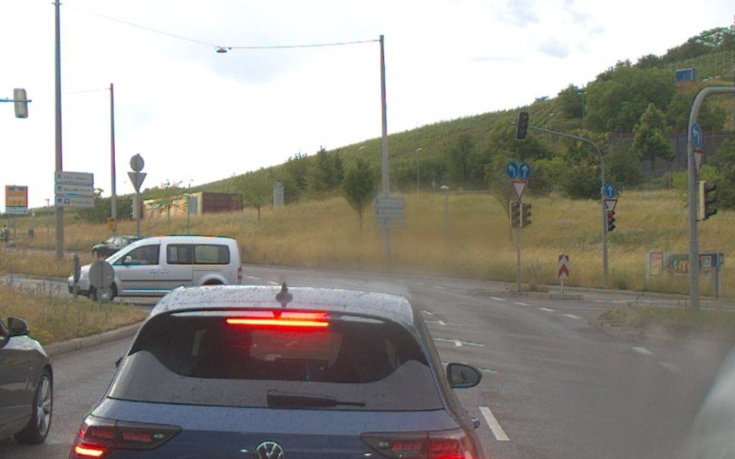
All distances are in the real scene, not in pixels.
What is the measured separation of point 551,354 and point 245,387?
62.1 ft

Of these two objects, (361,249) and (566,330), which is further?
(361,249)

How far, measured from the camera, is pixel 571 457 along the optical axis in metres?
11.4

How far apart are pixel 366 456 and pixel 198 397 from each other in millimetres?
647

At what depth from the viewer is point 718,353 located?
78.2 ft

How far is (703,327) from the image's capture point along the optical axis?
85.1ft

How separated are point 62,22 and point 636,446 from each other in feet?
164

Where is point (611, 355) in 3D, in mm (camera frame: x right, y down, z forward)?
(4372, 2156, 23362)

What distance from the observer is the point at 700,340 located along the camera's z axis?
2515 centimetres

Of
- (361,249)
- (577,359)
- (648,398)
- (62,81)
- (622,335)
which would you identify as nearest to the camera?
(648,398)

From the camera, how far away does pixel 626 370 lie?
20.4 meters

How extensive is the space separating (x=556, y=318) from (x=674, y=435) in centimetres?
1883

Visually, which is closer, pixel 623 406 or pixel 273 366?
pixel 273 366

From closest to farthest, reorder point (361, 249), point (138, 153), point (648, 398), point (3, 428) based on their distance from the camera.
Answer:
point (3, 428) < point (648, 398) < point (138, 153) < point (361, 249)

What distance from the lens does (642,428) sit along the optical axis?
13896 mm

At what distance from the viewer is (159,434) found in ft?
15.4

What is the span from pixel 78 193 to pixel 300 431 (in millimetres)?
55066

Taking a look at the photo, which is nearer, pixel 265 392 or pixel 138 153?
pixel 265 392

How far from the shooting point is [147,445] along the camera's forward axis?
4732mm

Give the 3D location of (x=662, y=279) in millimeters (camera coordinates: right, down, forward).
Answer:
(11367, 1845, 50513)

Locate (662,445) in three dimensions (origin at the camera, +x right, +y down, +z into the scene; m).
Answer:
(2.83, 1.98, 12.46)

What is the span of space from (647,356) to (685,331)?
3230 millimetres

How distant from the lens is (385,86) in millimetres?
68461
